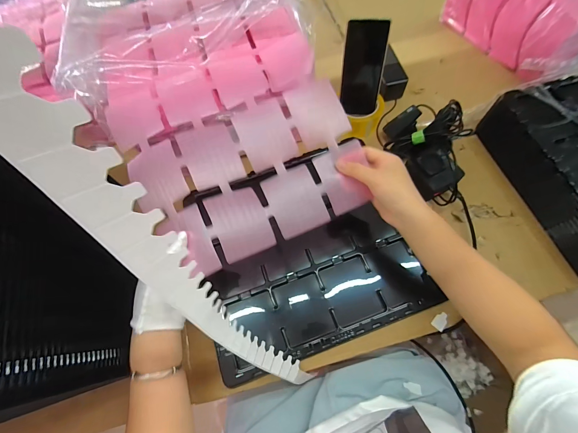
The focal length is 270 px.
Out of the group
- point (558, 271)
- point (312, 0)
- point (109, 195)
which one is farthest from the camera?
point (312, 0)

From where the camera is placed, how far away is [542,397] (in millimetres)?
254

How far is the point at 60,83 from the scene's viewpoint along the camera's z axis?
14.61 inches

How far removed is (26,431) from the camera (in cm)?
40.1

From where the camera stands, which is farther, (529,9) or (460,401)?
(529,9)

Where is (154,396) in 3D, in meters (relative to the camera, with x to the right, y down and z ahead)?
(-0.161, 0.215, 0.324)

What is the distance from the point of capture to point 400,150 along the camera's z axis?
54.3 cm

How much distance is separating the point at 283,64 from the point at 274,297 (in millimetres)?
368

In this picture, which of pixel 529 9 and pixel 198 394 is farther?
pixel 529 9

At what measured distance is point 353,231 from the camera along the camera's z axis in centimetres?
57.2

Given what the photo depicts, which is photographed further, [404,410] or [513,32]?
[513,32]

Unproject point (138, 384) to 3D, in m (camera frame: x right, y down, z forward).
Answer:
(-0.178, 0.199, 0.321)

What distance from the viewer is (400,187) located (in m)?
0.349

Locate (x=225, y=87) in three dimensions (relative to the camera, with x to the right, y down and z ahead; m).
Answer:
(-0.096, -0.195, 0.408)

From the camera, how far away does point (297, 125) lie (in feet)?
1.285

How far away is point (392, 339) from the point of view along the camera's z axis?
1.453ft

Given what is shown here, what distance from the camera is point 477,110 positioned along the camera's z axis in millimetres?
573

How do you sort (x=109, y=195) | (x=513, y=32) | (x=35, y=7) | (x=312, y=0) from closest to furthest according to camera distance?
(x=109, y=195) → (x=35, y=7) → (x=513, y=32) → (x=312, y=0)

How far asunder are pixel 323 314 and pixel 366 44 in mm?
496

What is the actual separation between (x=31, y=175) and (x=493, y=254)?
1.908 ft

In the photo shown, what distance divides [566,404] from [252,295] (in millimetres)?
368

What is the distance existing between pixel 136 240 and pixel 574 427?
36.4 centimetres

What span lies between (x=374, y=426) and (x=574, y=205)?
45.1 cm
